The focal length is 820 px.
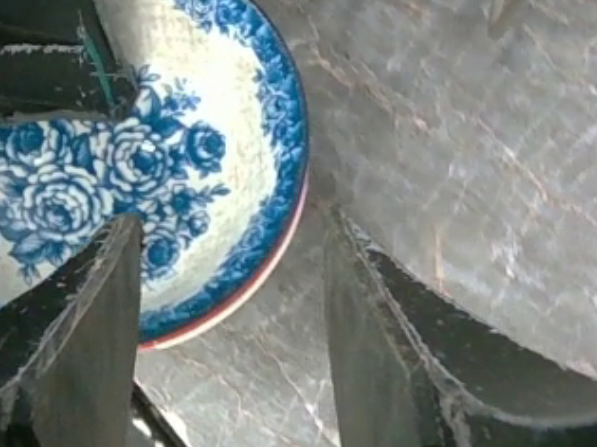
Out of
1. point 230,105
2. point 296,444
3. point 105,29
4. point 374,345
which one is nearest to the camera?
point 374,345

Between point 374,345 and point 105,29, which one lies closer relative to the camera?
point 374,345

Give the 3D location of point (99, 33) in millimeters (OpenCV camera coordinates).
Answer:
(-56, -53, 223)

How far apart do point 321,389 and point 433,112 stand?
0.110 meters

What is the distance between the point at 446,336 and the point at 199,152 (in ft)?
0.538

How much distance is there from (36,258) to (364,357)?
0.549 ft

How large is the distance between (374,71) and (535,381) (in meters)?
0.246

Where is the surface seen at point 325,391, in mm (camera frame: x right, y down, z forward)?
(9, 59, 299)

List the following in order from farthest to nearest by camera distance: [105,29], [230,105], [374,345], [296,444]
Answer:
[296,444] → [230,105] → [105,29] → [374,345]

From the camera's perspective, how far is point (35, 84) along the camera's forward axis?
219 millimetres

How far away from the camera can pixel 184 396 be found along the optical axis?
0.300m

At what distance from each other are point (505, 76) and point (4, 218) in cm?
18.9

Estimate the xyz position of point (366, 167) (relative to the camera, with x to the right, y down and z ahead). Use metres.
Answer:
(0.025, -0.021, 0.309)

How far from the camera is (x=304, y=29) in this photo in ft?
1.035

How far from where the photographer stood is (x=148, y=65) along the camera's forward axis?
246mm

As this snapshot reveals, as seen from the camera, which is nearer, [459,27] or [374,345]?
[374,345]

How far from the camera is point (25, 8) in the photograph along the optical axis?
0.201 meters

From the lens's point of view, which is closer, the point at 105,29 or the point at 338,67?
the point at 105,29

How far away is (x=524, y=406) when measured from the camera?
0.226 ft

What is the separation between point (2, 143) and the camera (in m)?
0.243

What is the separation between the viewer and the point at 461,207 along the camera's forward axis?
306mm

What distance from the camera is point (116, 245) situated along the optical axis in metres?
0.125
